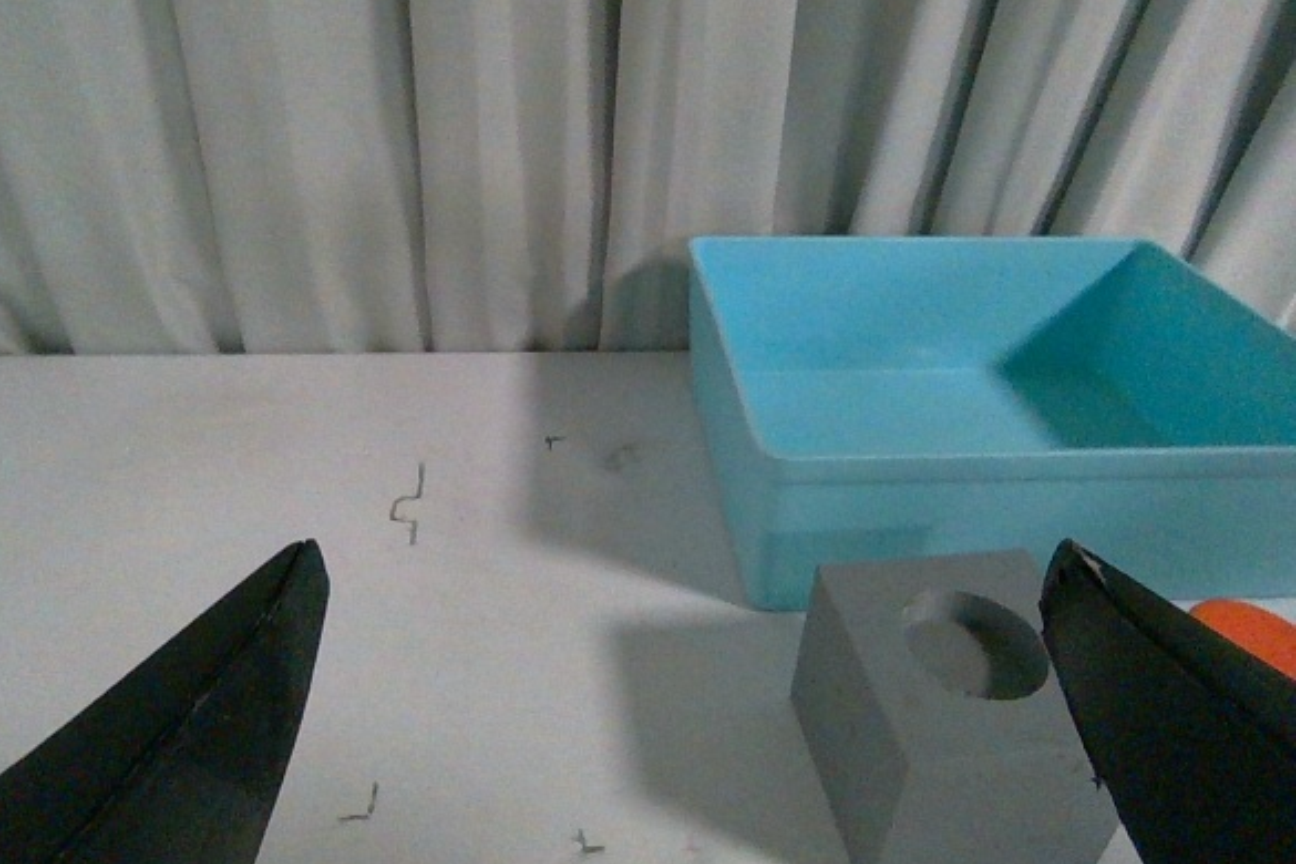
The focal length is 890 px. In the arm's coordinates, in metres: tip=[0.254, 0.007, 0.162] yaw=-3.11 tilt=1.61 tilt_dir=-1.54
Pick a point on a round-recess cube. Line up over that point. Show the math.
Round-recess cube: at (958, 729)
Where the gripper would land: below the picture
Gap right in the picture ≈ 0.117 m
Gap up in the picture ≈ 0.114 m
Picture right, in the arm's axes = (cos(yaw), sin(yaw)) = (cos(-3.11), sin(-3.11)) = (-1.000, -0.032)
Picture up, in the arm's axes = (-sin(yaw), cos(yaw)) = (0.032, -1.000)
Move = gap right * picture right + gap up * picture up = 0.117 * (-1.000, -0.032) + 0.114 * (0.032, -1.000) = (-0.113, -0.118) m
Goal = tip + move = (0.254, 0.007) + (-0.113, -0.118) = (0.141, -0.111) m
Distance to move = sqrt((-0.113)^2 + (-0.118)^2) = 0.163 m
Already lined up (within 0.02 m)? 0.163 >= 0.02, so no
